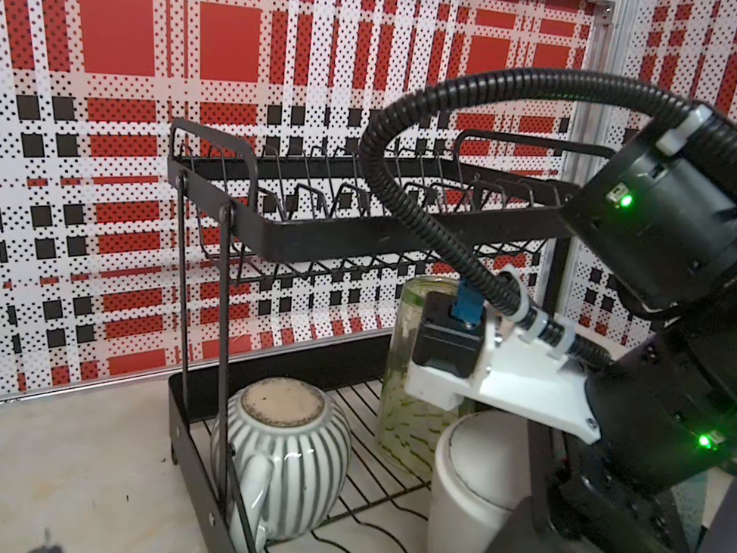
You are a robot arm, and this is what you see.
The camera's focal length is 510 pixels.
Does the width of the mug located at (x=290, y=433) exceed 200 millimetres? No.
